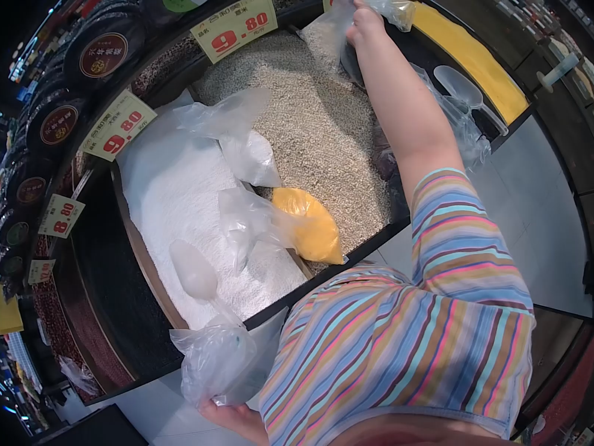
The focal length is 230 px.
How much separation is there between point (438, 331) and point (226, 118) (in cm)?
38.2

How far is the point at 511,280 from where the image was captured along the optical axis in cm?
11.8

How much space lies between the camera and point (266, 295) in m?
0.537

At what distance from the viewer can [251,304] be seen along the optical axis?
0.540 meters

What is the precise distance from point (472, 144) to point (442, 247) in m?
0.258

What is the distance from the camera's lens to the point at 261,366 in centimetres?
39.5

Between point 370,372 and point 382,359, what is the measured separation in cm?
1.8

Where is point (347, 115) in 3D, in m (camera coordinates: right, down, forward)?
(0.125, -0.273, 0.527)

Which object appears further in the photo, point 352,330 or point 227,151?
point 227,151

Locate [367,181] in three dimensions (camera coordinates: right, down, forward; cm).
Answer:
(15.5, -9.3, 48.6)

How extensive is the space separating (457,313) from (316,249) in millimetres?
355

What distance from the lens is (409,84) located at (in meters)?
0.242

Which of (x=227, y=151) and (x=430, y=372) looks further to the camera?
(x=227, y=151)

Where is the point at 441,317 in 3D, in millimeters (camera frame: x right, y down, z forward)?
(116, 76, 146)

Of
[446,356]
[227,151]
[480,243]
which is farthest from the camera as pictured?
[227,151]

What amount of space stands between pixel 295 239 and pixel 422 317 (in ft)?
1.112

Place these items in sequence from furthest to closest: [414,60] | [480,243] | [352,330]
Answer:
[414,60] > [352,330] > [480,243]

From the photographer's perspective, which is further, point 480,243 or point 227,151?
point 227,151

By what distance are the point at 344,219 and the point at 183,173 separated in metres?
0.428

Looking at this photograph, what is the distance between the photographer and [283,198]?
516 mm

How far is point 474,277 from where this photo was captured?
141mm

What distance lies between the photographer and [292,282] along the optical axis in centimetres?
53.4

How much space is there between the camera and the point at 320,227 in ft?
1.568
